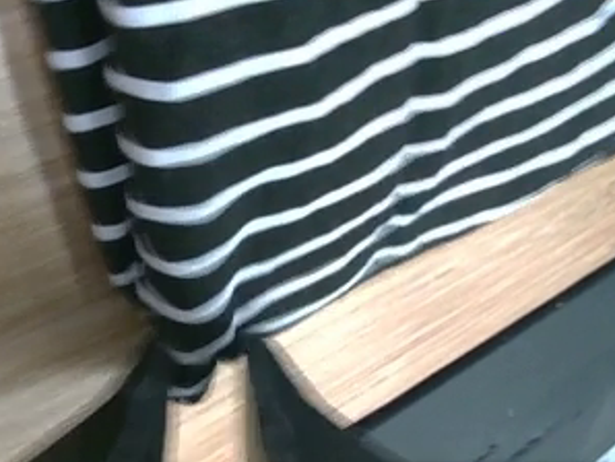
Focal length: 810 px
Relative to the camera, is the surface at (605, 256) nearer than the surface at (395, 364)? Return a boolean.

false

